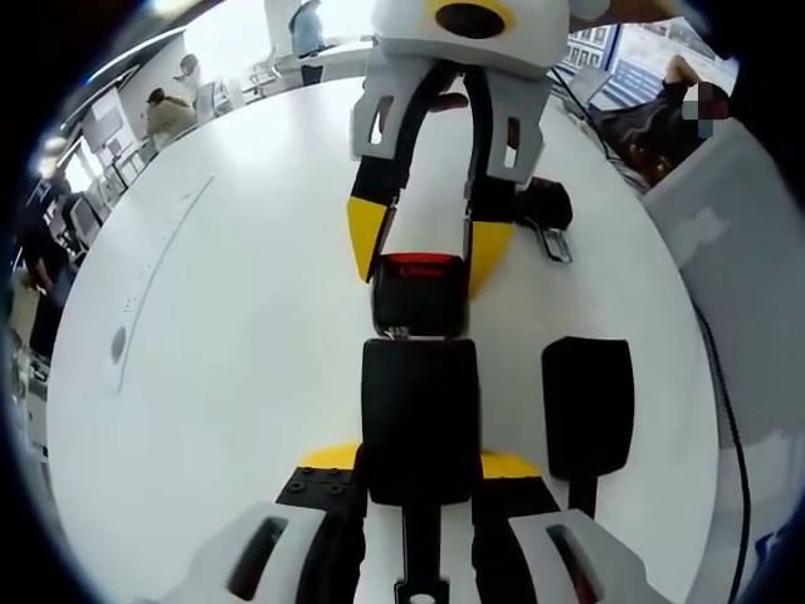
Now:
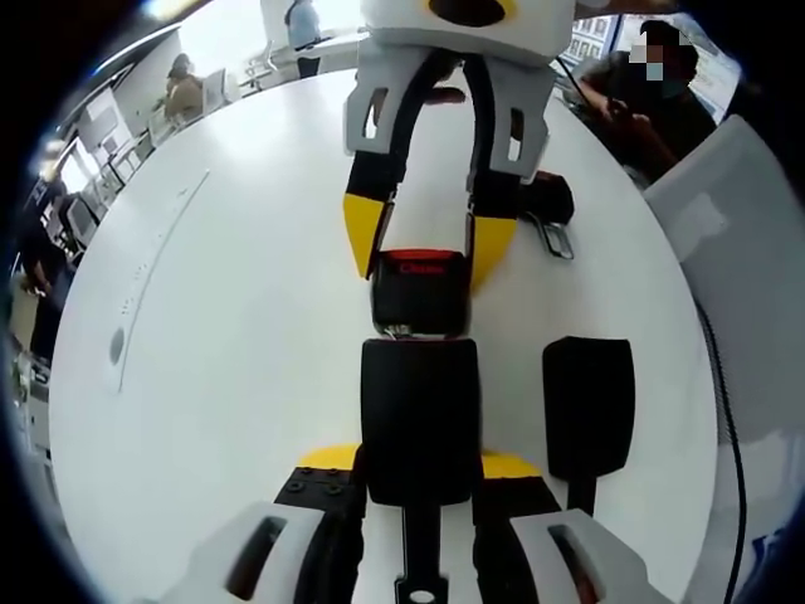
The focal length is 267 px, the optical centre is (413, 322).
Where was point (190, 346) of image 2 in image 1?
[192, 347]
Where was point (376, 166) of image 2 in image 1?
[380, 172]
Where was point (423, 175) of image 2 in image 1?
[424, 181]
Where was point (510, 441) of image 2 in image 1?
[509, 440]
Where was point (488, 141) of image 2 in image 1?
[486, 149]
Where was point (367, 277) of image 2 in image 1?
[368, 280]
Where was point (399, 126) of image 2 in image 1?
[403, 133]
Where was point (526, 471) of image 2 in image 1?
on the gripper
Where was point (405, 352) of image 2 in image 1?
[407, 352]
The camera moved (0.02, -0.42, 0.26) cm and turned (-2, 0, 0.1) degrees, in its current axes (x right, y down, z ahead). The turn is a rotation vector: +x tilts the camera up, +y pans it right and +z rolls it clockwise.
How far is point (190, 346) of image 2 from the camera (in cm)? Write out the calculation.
Same point in image 1: (192, 347)
Lens distortion: too large to triangulate
Depth ≈ 13.8 cm
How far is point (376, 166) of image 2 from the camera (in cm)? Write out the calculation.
Same point in image 1: (380, 172)
Lens distortion: too large to triangulate
Depth ≈ 11.2 cm
